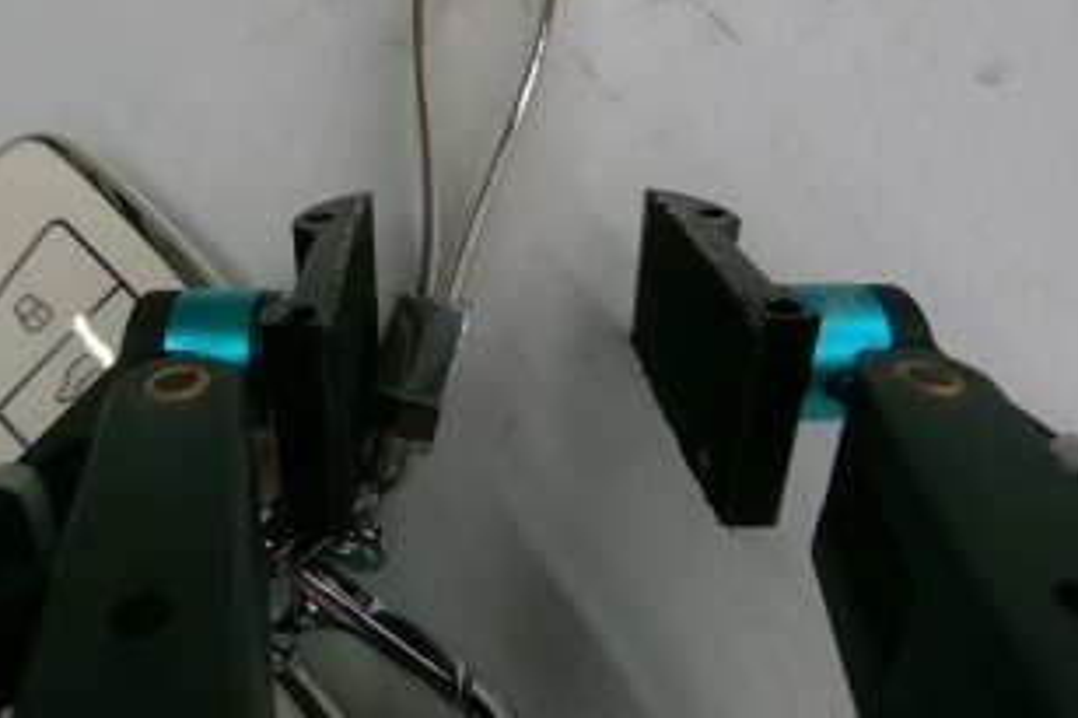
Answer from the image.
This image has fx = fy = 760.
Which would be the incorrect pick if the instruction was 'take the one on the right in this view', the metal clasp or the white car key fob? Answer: the white car key fob
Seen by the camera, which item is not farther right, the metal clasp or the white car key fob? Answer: the white car key fob
